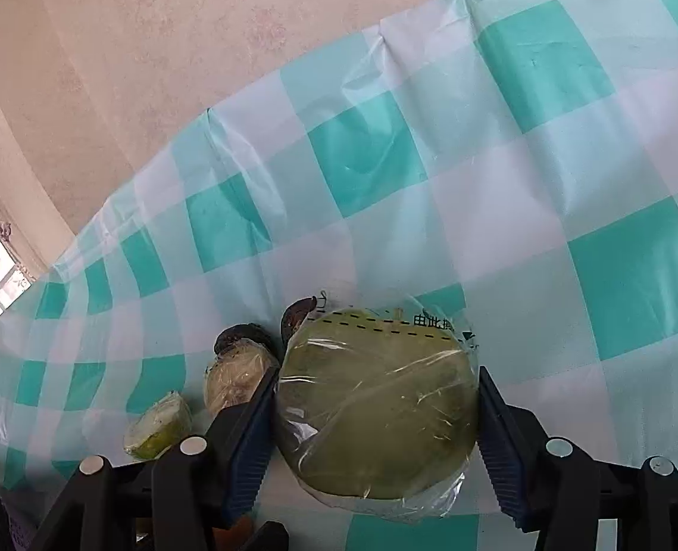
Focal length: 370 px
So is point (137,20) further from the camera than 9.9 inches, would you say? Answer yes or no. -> yes
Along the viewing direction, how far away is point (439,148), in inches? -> 7.0 inches
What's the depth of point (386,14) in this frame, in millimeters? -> 436 millimeters
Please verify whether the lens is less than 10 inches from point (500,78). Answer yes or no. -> yes
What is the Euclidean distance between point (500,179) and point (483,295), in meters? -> 0.058 meters
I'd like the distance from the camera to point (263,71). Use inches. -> 21.9 inches
